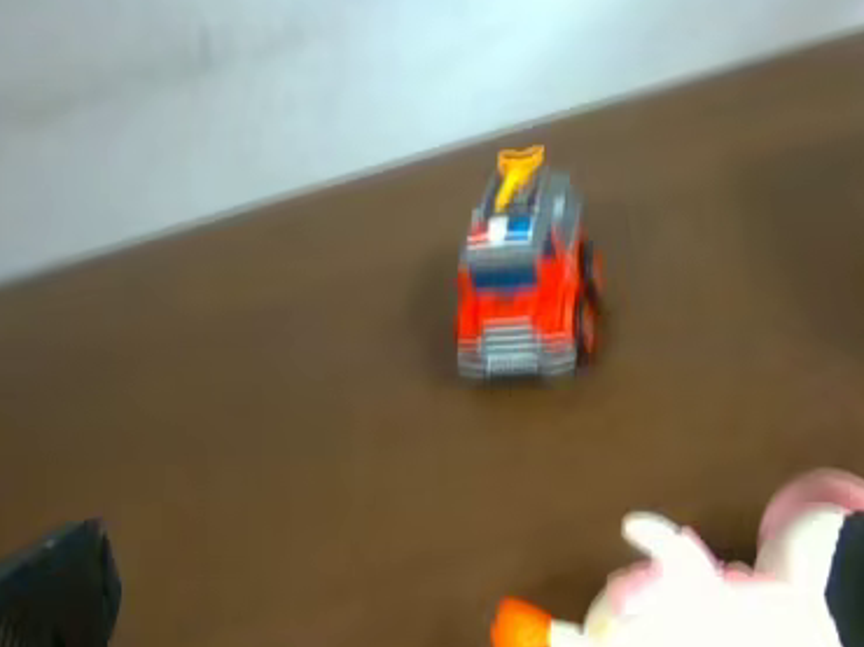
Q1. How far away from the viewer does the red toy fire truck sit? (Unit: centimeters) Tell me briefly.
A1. 33.1 cm or so.

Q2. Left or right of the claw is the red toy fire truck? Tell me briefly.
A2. Hmm, right.

